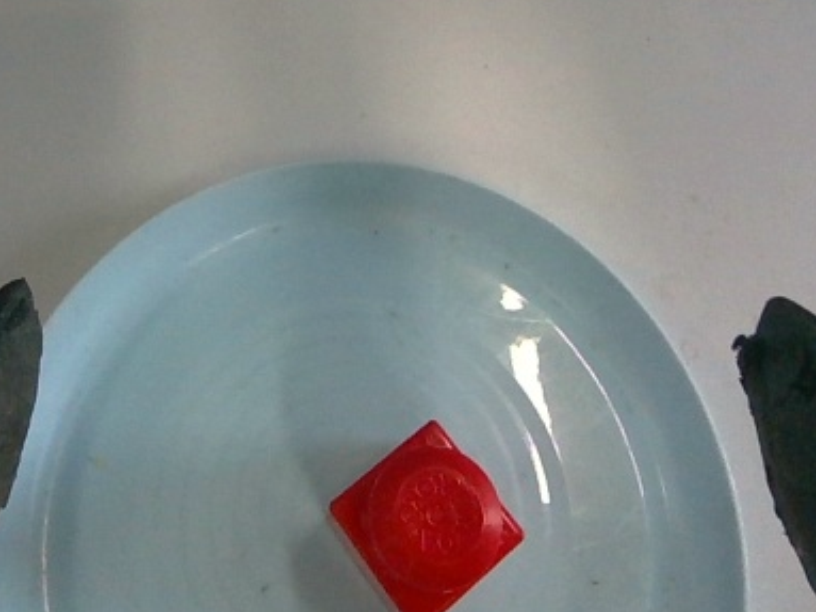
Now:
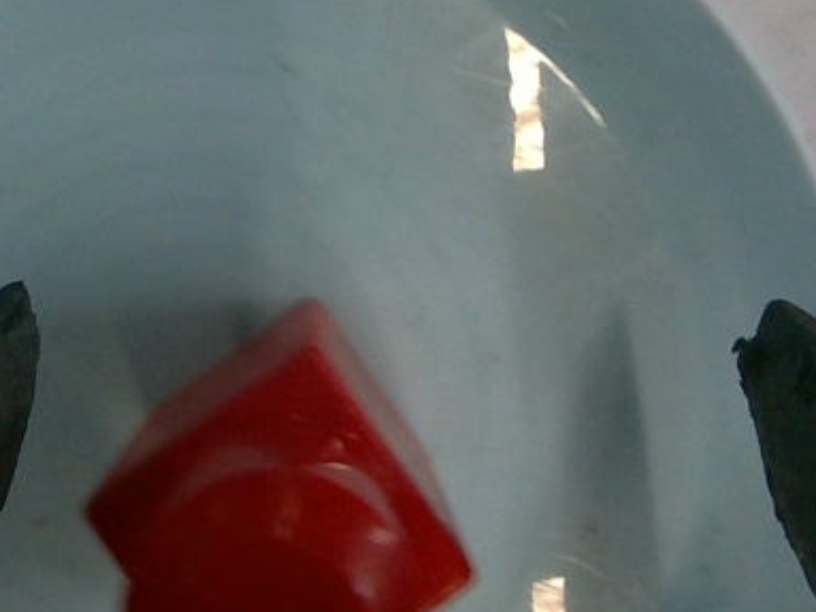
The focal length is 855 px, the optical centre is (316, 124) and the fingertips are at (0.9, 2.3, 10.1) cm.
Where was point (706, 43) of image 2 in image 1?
[612, 289]
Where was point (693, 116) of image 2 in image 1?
[614, 329]
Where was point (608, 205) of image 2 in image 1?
[577, 384]
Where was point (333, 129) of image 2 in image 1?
[420, 345]
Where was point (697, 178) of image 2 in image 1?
[623, 365]
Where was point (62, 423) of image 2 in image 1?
[274, 523]
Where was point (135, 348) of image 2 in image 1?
[319, 471]
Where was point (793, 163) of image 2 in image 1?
[674, 361]
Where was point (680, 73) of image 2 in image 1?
[603, 306]
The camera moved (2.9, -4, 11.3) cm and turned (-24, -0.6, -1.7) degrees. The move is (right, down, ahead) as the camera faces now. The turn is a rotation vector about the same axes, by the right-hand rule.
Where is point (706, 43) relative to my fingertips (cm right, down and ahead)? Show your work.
Same point in image 1: (612, 289)
Lens distortion: small
Without the rotation = (612, 289) rotated by (24, 0.6, 1.7) degrees = (624, -66)
Disparity in y = -66 - 43 = -109 px
Pixels from centre = -66 - 124 = -190 px
Depth = (focal length * move down - pixels from centre * move ahead) / disparity = (855 * (-4) - (-190) * 11.3) / (-109) = (-3420 - (-2147)) / (-109) = -1273 / (-109) = 11.7 cm
Right of the camera = (x - centre x) * depth / focal length = (706 - 316) * 11.7 / 855 = 5.3 cm
Down from the camera = (y - centre y) * depth / focal length = (43 - 124) * 11.7 / 855 = -1.1 cm
From the fingertips = (right, down, depth) - fingertips = (5.3, -1.1, 11.7) - (0.9, 2.3, 10.1) = (4.4, -3.4, 1.6) cm
Between the fingers? no
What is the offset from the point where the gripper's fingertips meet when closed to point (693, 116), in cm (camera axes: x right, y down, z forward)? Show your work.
Same point in image 1: (614, 329)
Lens distortion: small
Without the rotation = (614, 329) rotated by (24, 0.6, 1.7) degrees = (619, -26)
Disparity in y = -26 - 116 = -142 px
Pixels from centre = -26 - 124 = -150 px
Depth = (focal length * move down - pixels from centre * move ahead) / disparity = (855 * (-4) - (-150) * 11.3) / (-142) = (-3420 - (-1695)) / (-142) = -1725 / (-142) = 12.1 cm
Right of the camera = (x - centre x) * depth / focal length = (693 - 316) * 12.1 / 855 = 5.3 cm
Down from the camera = (y - centre y) * depth / focal length = (116 - 124) * 12.1 / 855 = -0.1 cm
From the fingertips = (right, down, depth) - fingertips = (5.3, -0.1, 12.1) - (0.9, 2.3, 10.1) = (4.4, -2.4, 2.0) cm
Between the fingers? no
